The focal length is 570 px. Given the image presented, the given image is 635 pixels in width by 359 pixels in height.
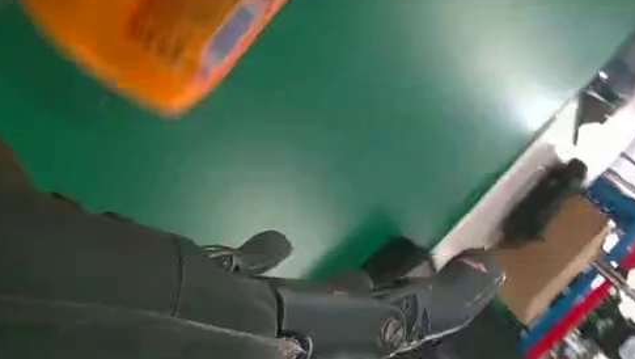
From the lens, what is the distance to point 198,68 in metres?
0.229

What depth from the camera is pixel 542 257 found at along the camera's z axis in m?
0.963

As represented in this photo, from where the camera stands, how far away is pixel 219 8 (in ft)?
0.702

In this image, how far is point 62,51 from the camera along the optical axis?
0.834 feet

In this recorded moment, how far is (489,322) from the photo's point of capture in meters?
1.668

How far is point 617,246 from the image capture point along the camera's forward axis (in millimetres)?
2105

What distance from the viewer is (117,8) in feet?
0.634

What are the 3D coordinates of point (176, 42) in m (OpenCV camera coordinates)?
(-0.053, -0.052, 0.214)

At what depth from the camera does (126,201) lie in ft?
1.144

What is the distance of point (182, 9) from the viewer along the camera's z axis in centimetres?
20.6
